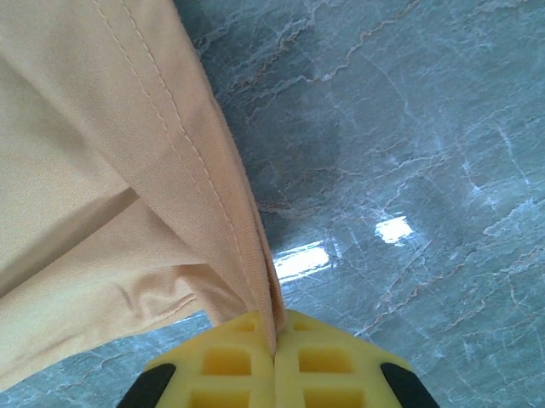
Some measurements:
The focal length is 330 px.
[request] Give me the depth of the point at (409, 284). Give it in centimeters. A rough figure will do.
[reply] 13 centimeters
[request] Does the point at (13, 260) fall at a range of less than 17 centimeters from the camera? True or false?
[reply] true
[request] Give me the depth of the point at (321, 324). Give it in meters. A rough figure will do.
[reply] 0.08 meters
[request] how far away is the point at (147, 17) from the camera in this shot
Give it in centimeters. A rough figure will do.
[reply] 9 centimeters
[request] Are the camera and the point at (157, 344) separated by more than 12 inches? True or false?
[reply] false
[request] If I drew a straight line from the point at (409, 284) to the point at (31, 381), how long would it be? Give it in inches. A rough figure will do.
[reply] 7 inches
